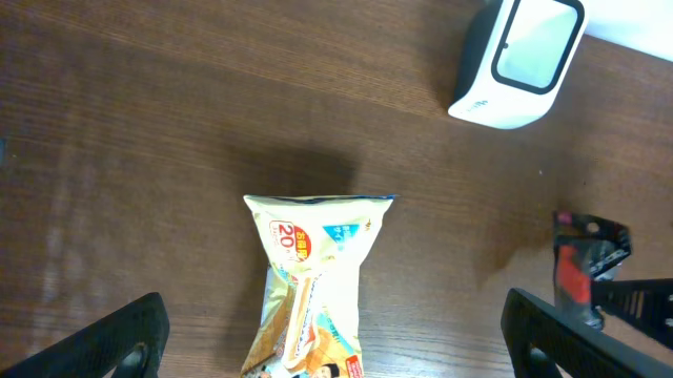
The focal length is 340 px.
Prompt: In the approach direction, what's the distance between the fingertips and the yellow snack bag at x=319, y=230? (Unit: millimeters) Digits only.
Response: 170

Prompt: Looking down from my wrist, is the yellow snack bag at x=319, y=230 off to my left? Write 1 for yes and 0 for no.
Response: 1

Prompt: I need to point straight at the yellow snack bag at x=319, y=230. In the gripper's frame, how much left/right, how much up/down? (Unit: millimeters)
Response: left: 15 / down: 84

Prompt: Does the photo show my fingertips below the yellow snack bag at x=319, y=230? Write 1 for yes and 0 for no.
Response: 1

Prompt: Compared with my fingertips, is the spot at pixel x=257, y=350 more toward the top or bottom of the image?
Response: bottom

